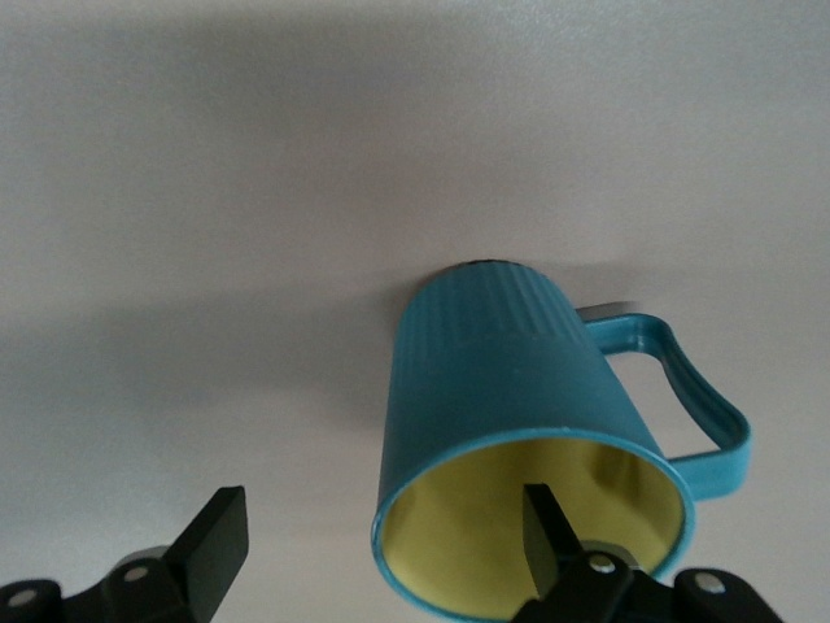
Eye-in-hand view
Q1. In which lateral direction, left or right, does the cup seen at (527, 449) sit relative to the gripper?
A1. right

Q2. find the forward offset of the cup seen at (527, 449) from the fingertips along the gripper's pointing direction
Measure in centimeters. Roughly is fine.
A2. 3

